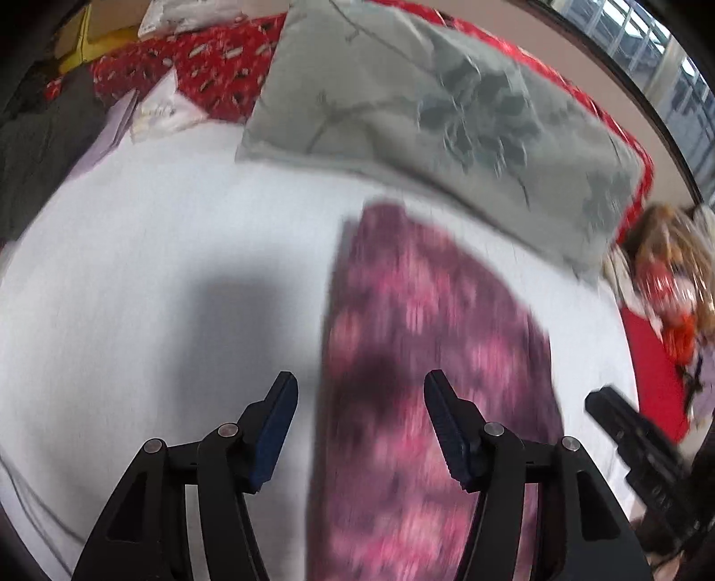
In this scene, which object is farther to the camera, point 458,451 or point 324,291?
point 324,291

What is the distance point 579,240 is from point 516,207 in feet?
0.502

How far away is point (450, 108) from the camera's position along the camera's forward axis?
291 millimetres

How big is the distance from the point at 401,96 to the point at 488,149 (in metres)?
0.138

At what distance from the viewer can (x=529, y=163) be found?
12.17 inches

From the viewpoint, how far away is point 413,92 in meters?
0.284

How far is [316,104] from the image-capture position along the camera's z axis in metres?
0.285

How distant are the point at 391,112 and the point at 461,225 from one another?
181 mm

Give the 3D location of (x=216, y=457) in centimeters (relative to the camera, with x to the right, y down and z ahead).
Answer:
(-3.9, 4.5, 6.0)

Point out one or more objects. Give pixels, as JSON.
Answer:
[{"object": "white sheet", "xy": [156, 268]}]

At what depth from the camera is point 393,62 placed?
268mm

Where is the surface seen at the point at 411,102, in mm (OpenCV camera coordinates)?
(72, -255, 290)

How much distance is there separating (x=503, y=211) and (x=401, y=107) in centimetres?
20.3

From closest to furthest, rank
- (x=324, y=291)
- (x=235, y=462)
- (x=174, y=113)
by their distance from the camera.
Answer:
(x=235, y=462) → (x=324, y=291) → (x=174, y=113)

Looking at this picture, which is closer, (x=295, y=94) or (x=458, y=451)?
(x=458, y=451)

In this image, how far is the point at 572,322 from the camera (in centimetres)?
33.7

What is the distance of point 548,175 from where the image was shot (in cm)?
31.1

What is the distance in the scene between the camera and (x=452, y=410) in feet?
0.281
